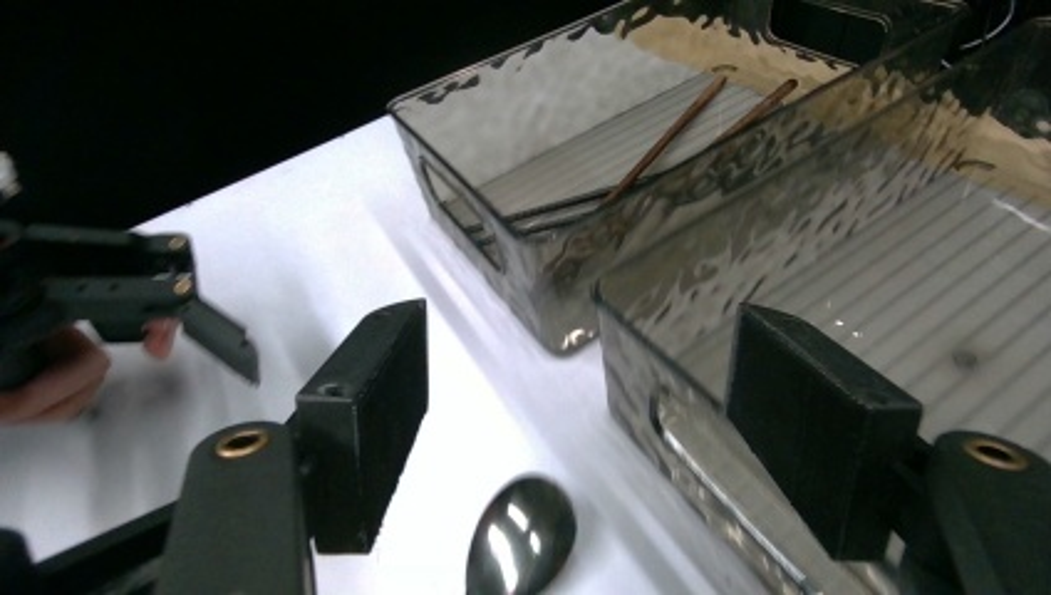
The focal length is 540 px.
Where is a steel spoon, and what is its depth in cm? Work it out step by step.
Pixel: (524, 539)
Edges: (474, 535), (573, 535)
Span in the image = 573 - 474 = 99 px
Real span ≈ 3.6 cm
Distance from the camera = focal length × real span / span in the image = 540 × 3.6 / 99 = 19.6 cm
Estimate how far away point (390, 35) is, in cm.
50.1
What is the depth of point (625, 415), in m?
0.210
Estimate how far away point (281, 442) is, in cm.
6.4
